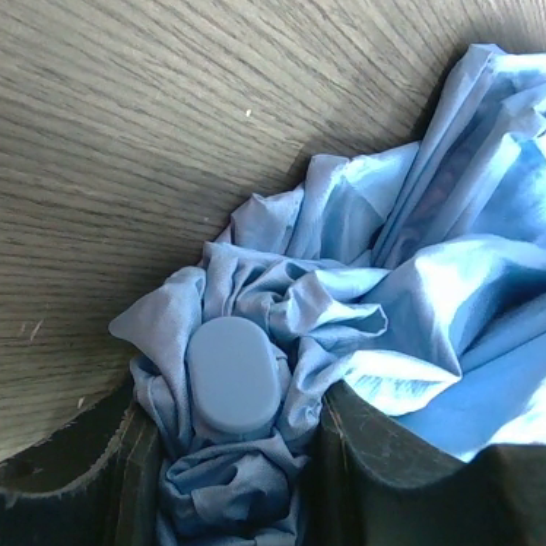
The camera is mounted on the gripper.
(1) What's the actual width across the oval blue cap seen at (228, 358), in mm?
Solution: 16 mm
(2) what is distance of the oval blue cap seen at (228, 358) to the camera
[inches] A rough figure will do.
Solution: 4 in
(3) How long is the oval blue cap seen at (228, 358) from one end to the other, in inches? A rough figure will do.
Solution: 1 in
